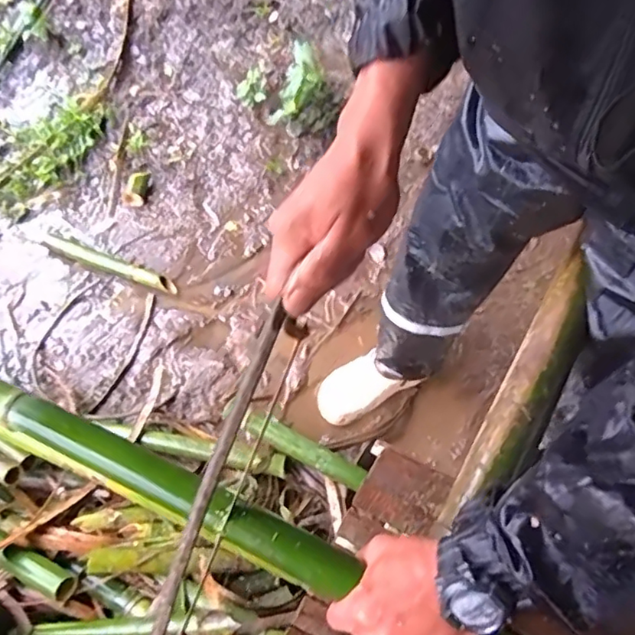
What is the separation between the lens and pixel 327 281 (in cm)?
37.3

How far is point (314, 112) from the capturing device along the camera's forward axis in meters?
1.56

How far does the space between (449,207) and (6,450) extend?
0.96 meters

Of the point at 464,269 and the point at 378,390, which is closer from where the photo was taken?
the point at 464,269

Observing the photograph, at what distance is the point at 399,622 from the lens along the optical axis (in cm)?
42.0

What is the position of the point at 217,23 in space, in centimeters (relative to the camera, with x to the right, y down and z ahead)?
(-29.4, -86.7, 173.2)

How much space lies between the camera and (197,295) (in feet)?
4.49

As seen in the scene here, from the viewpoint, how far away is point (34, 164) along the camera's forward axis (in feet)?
5.04

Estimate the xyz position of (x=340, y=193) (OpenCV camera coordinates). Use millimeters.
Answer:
(15, -79, 372)

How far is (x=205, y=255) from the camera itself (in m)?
1.42

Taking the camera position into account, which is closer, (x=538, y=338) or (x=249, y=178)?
(x=538, y=338)

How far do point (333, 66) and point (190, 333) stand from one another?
34.04 inches

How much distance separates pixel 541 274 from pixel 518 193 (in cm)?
79.0

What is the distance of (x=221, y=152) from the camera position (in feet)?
5.13

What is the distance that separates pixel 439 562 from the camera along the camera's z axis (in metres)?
0.43

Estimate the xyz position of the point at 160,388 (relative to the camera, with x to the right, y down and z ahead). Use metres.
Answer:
(-0.328, 0.149, 1.203)

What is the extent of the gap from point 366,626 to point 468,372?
919 mm

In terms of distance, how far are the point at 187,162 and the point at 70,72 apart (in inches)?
19.52

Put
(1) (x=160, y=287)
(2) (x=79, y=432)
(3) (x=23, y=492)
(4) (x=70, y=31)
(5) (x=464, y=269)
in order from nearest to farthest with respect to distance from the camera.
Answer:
(2) (x=79, y=432) → (5) (x=464, y=269) → (3) (x=23, y=492) → (1) (x=160, y=287) → (4) (x=70, y=31)

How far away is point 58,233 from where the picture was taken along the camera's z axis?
4.775 ft

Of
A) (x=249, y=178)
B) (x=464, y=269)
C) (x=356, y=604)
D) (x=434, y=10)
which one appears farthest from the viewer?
(x=249, y=178)

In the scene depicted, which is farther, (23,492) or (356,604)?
(23,492)

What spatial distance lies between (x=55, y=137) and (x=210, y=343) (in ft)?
2.48
